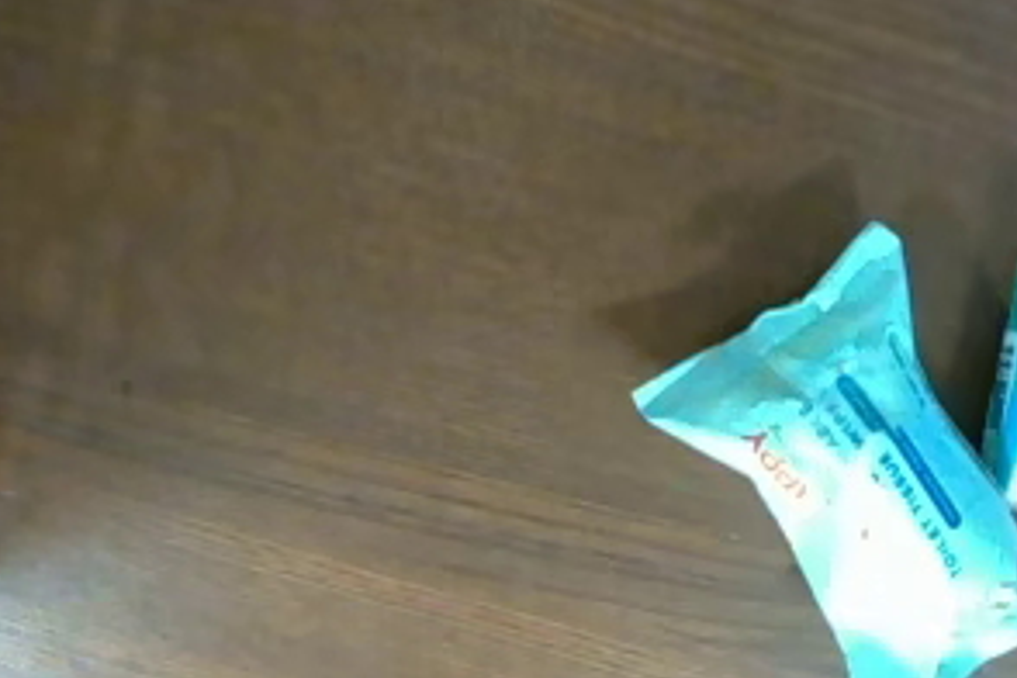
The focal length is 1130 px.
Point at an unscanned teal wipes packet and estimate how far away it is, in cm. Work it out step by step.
Position in the image: (804, 402)
Endpoints: (762, 315), (999, 651)
Span in the image = sqrt((999 - 762)^2 + (651 - 315)^2) = 411 px
Actual span: about 11.5 cm
Distance from the camera = focal length * actual span / span in the image = 1130 * 11.5 / 411 = 31.6 cm
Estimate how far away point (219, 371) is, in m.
0.349
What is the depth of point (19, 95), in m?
0.343
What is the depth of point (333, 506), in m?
0.352
